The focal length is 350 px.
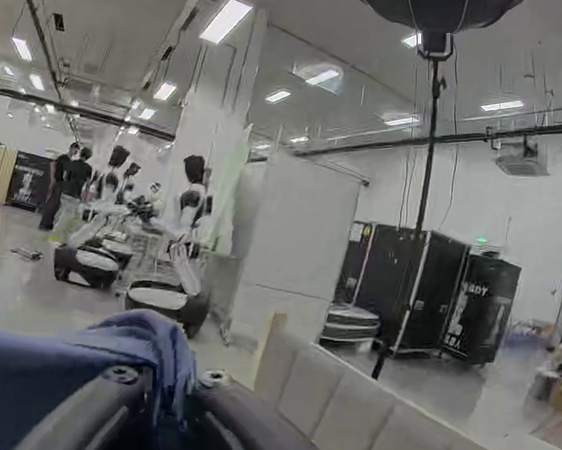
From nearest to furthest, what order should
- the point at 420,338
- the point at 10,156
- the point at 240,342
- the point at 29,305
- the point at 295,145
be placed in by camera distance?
the point at 29,305
the point at 240,342
the point at 420,338
the point at 10,156
the point at 295,145

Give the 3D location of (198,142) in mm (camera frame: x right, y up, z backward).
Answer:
(-1392, 1424, -5816)

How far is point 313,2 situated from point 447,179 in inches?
159.86

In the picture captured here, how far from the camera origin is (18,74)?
5.844m

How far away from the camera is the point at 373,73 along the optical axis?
7.253m

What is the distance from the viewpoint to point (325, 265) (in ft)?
11.099

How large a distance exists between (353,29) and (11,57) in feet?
23.907

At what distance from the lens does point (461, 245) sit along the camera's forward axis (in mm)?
4240

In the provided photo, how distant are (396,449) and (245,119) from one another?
6.005 metres

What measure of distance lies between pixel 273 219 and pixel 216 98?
359.9cm

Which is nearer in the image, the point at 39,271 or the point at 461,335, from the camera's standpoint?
the point at 39,271

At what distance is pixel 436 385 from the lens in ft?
10.667

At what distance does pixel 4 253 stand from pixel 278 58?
19.830ft

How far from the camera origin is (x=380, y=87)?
7.762 meters

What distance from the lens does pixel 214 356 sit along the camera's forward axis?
2.672 meters

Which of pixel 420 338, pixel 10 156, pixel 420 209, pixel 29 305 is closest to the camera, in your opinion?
pixel 420 209

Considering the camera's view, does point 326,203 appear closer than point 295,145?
Yes

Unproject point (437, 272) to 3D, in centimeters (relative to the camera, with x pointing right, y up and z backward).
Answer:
(191.6, -57.3, -403.9)

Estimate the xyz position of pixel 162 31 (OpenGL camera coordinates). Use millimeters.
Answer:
(-2253, 4047, -6238)

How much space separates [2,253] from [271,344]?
12.712ft

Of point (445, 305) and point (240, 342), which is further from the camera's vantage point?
point (445, 305)

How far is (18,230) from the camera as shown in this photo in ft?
14.503

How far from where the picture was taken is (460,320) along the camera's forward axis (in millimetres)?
4271
